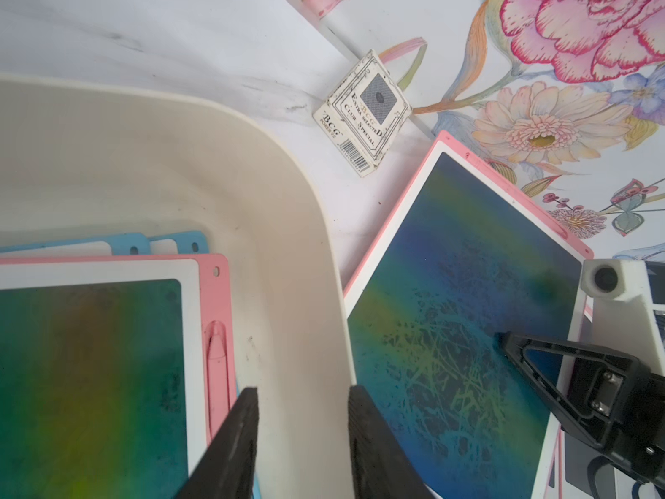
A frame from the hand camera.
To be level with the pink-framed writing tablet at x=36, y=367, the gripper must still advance 1.2 cm.
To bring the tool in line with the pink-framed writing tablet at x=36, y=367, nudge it left.
